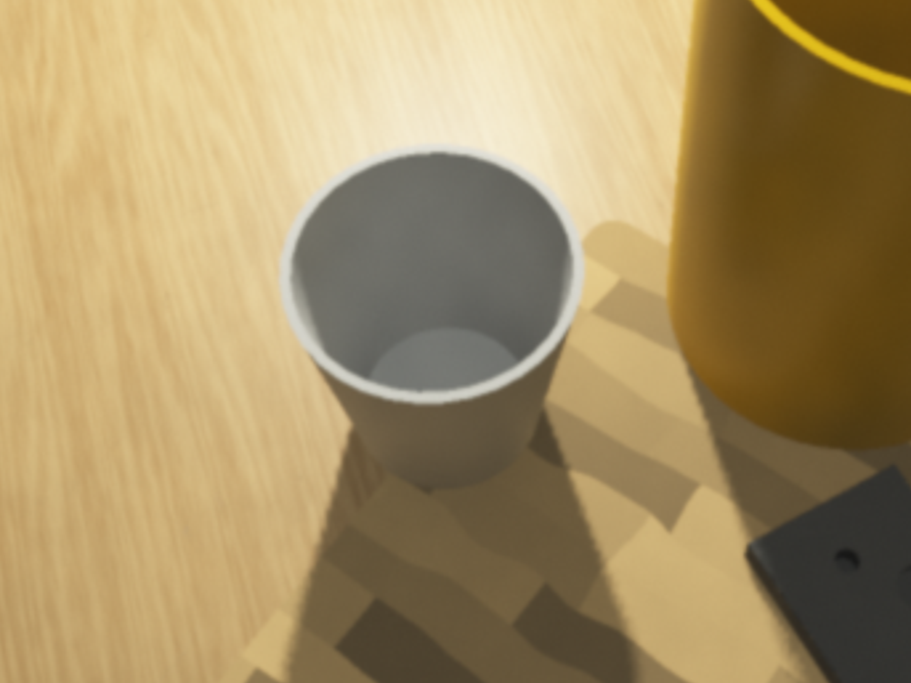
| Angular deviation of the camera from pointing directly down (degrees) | 30 |
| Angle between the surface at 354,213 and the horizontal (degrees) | 81 |
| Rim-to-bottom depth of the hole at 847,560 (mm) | 8 |
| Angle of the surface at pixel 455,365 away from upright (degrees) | 90 |
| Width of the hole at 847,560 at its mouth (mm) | 8 |
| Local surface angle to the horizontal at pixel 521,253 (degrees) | 81 |
